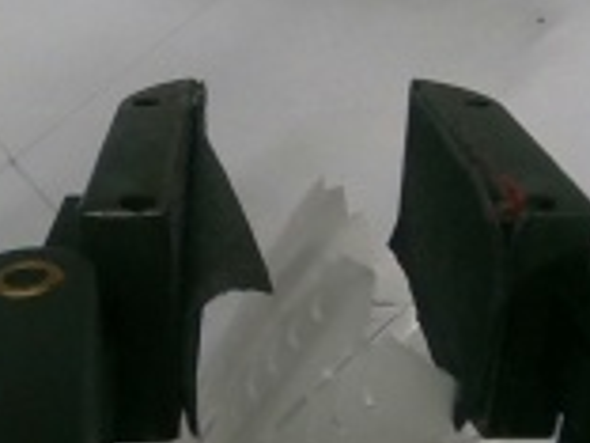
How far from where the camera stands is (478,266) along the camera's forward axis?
0.282 feet

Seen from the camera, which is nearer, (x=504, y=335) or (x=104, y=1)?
(x=504, y=335)

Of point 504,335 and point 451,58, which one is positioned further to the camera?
point 451,58

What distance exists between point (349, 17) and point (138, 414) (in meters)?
0.096

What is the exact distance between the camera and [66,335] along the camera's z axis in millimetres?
69

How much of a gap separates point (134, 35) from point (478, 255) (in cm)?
9.4

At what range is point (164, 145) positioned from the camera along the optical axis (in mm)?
91

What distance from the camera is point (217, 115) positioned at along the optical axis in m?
0.150

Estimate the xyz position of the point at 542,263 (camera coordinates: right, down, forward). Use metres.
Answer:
(0.024, 0.004, 0.081)

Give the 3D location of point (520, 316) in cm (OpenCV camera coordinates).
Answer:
(2.2, 0.9, 8.3)

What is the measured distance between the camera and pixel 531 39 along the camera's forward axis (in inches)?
6.06

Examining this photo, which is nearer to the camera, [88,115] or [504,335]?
[504,335]

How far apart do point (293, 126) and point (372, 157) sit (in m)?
0.015

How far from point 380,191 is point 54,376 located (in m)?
0.090

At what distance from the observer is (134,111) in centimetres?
9.9

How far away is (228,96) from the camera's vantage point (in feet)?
0.497

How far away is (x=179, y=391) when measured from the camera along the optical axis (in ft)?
0.280

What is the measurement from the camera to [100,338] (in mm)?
73

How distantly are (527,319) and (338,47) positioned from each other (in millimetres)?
84

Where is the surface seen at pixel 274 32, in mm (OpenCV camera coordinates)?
(-4, -36, 155)
